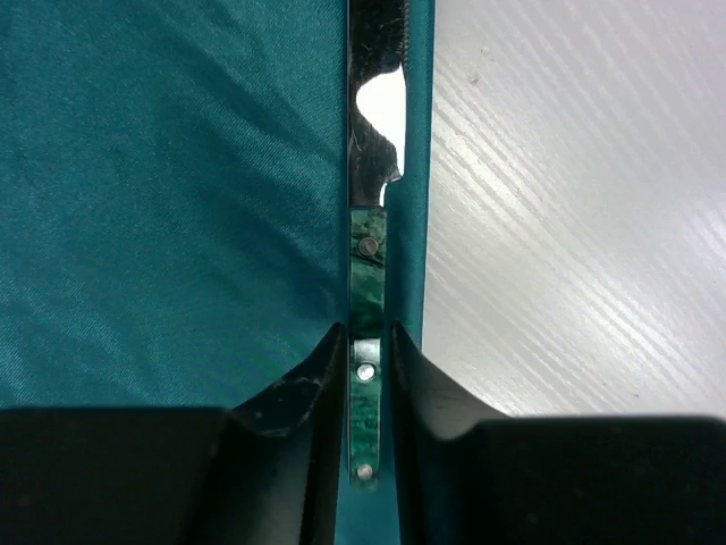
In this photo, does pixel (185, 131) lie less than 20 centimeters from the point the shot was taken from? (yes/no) yes
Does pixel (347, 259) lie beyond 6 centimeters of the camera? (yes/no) yes
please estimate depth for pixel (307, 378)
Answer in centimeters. It's 9.7 centimeters away.
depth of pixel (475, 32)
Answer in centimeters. It's about 13.0 centimeters away.
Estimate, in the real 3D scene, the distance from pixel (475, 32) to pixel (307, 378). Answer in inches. Somewhere around 4.3 inches.
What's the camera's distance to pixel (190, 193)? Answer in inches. 5.2 inches or so.
